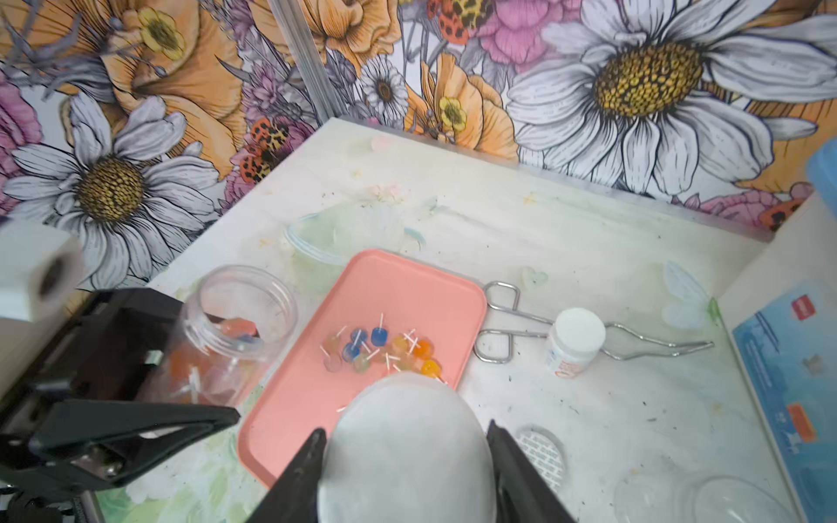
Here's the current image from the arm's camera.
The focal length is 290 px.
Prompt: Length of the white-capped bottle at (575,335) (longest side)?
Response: 74 mm

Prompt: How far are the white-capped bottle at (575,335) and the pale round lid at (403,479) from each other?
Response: 243 mm

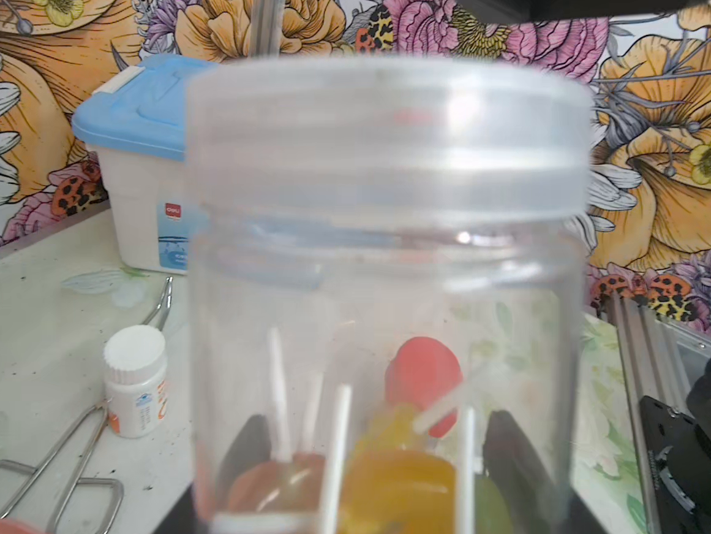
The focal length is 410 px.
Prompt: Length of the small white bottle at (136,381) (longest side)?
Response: 92 mm

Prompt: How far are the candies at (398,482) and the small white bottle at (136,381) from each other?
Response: 326 mm

